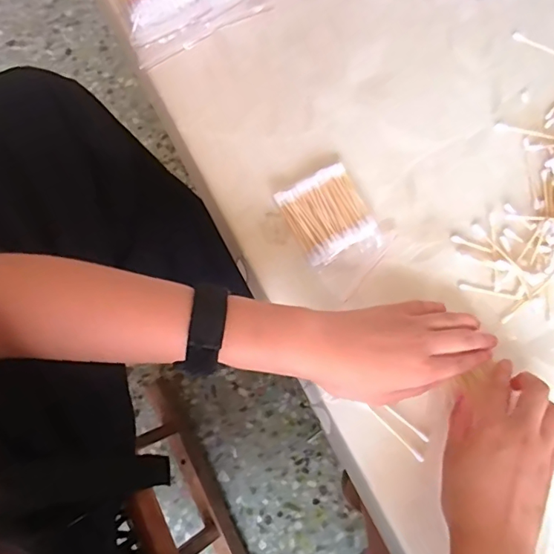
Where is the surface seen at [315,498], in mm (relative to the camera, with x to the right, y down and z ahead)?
(59, 333, 758)

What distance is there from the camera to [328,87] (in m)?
0.47

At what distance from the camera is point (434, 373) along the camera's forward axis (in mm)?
363

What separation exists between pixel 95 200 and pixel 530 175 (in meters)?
0.42

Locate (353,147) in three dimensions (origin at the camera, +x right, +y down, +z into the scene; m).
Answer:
(0.069, -0.117, 0.457)

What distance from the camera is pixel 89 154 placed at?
0.51 metres

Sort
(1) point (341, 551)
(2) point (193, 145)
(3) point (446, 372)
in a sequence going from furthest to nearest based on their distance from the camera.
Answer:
(1) point (341, 551) → (2) point (193, 145) → (3) point (446, 372)

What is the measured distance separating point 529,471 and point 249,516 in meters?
0.52

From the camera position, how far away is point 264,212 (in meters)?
0.44

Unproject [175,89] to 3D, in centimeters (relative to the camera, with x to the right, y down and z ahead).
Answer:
(-9.5, -17.5, 47.0)

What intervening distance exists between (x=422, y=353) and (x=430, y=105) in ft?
0.80

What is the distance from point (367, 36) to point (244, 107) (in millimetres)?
144

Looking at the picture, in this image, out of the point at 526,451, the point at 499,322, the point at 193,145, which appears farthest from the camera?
the point at 193,145

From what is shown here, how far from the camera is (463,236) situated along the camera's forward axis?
1.421 feet

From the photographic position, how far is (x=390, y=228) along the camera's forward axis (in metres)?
0.43

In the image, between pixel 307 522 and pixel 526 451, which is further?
pixel 307 522

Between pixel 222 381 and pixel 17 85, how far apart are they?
0.51m

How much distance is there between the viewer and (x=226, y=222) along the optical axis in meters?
0.44

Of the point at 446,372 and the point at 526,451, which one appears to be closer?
the point at 526,451

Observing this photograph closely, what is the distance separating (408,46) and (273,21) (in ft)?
0.43

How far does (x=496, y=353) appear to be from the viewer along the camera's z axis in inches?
16.17

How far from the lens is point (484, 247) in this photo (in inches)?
16.92

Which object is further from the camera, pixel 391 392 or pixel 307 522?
pixel 307 522
